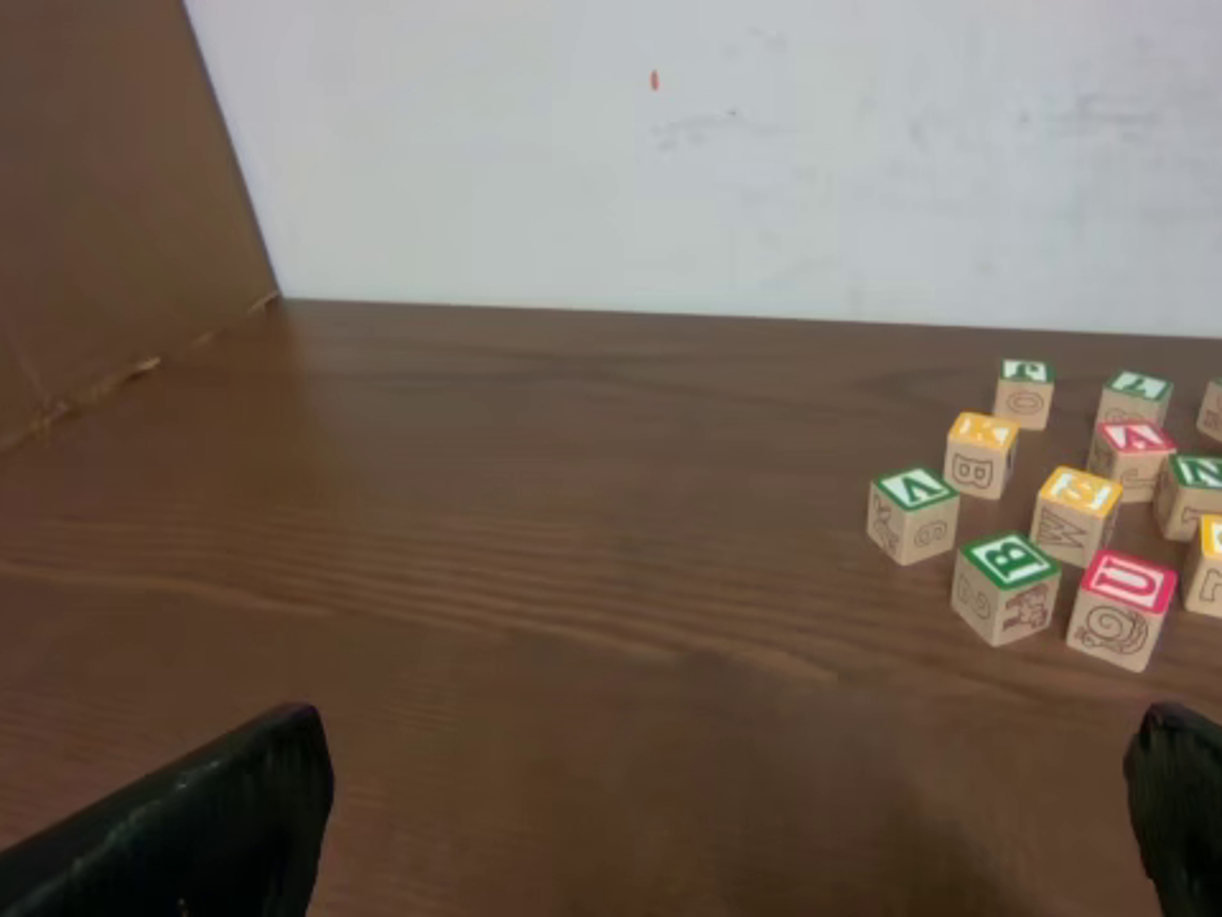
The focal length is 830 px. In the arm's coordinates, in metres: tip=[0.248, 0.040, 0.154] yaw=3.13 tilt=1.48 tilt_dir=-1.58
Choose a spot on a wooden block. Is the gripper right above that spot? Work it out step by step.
Wooden block: pixel (1126, 594)
Going straight down, the gripper lands: below the image
Error right in the image: about 0.149 m
Error up in the image: about 0.176 m
Image right, in the arm's axes = (cos(yaw), sin(yaw)) = (cos(3.13), sin(3.13)) = (-1.000, 0.012)
Image up, in the arm's axes = (-sin(yaw), cos(yaw)) = (-0.012, -1.000)
Move = error right * image right + error up * image up = 0.149 * (-1.000, 0.012) + 0.176 * (-0.012, -1.000) = (-0.151, -0.174) m
Target = tip + move = (0.248, 0.040) + (-0.151, -0.174) = (0.097, -0.134) m
Length of the move = sqrt((-0.151)^2 + (-0.174)^2) = 0.230 m
Lined up (within 0.02 m)? 0.230 >= 0.02, so no
